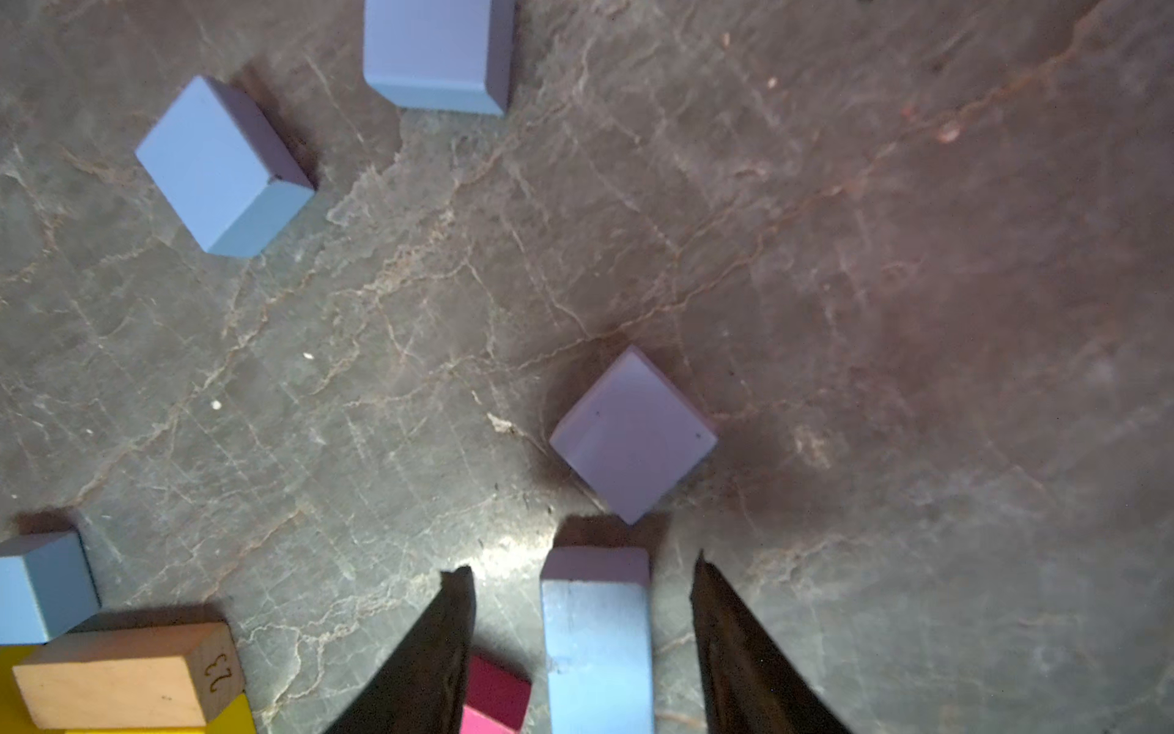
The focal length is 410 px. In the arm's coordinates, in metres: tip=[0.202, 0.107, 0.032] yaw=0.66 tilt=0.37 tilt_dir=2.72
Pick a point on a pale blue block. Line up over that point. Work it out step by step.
Pale blue block: pixel (597, 615)
Going straight down, the gripper lands at: (592, 554)
Error right in the image ≈ 0.002 m
Error up in the image ≈ -0.013 m
Image right, in the arm's axes = (cos(yaw), sin(yaw)) = (cos(0.66), sin(0.66)) = (0.790, 0.613)
Image up, in the arm's axes = (-sin(yaw), cos(yaw)) = (-0.613, 0.790)
Move = error right × image right + error up × image up = 0.002 × (0.790, 0.613) + (-0.013) × (-0.613, 0.790) = (0.010, -0.009) m
New position = tip + move = (0.202, 0.107) + (0.010, -0.009) = (0.212, 0.098) m
Length of the move = √(0.010² + (-0.009)²) = 0.013 m
Already lined up (within 0.02 m)? 0.013 < 0.02, so yes
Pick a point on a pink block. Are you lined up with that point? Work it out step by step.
Pink block: pixel (495, 699)
Going straight down, the gripper lands at: (592, 554)
Error right in the image ≈ -0.028 m
Error up in the image ≈ -0.046 m
Image right, in the arm's axes = (cos(yaw), sin(yaw)) = (cos(0.66), sin(0.66)) = (0.790, 0.613)
Image up, in the arm's axes = (-sin(yaw), cos(yaw)) = (-0.613, 0.790)
Move = error right × image right + error up × image up = -0.028 × (0.790, 0.613) + (-0.046) × (-0.613, 0.790) = (0.006, -0.054) m
New position = tip + move = (0.202, 0.107) + (0.006, -0.054) = (0.208, 0.053) m
Length of the move = √(0.006² + (-0.054)²) = 0.054 m
Lined up (within 0.02 m)? 0.054 ≥ 0.02, so no
